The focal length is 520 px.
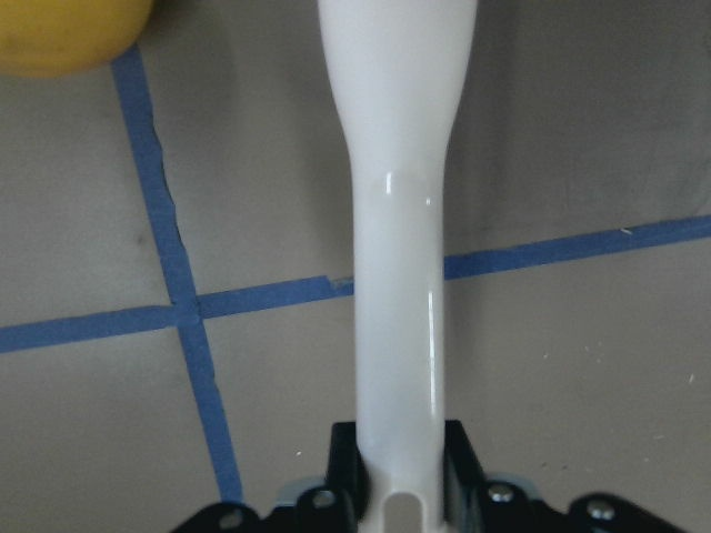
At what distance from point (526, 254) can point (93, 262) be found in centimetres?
16.3

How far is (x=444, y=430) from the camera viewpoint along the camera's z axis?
0.485 ft

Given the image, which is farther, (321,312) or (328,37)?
(321,312)

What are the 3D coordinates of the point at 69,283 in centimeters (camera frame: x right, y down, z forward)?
(-10.4, 0.6, 18.6)

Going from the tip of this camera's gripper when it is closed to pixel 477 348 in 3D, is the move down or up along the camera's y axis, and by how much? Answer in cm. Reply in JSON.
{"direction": "up", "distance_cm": 2.4}

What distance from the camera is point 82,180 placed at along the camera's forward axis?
6.91 inches

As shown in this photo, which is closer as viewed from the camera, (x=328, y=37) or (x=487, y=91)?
(x=328, y=37)

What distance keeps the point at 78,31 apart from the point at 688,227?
0.230 meters

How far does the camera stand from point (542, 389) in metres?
0.227

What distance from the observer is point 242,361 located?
0.204m

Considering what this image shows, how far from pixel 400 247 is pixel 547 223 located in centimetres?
9.9

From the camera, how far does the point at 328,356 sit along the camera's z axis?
0.685ft

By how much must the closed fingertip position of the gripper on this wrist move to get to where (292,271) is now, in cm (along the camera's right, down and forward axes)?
(-3.7, -5.6, 3.5)

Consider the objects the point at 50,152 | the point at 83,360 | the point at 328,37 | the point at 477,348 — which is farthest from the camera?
the point at 477,348

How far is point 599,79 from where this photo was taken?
187 millimetres

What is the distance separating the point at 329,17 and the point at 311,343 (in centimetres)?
12.3

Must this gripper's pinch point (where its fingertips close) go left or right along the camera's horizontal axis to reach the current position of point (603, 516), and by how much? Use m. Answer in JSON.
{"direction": "right", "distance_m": 0.037}

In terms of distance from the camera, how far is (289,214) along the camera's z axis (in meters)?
0.188

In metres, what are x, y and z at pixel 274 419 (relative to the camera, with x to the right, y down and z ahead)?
(-0.034, 0.063, 0.215)

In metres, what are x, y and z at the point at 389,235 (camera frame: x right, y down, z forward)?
(0.008, -0.008, 0.128)

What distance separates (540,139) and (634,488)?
0.182m

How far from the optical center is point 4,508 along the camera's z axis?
0.694 feet

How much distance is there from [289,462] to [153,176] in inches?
5.14

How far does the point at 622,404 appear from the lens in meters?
0.236

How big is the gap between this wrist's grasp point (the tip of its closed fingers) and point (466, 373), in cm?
6.9

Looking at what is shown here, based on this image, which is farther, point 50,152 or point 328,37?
point 50,152

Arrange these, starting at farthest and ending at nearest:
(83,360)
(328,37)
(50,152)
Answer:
(83,360) > (50,152) > (328,37)
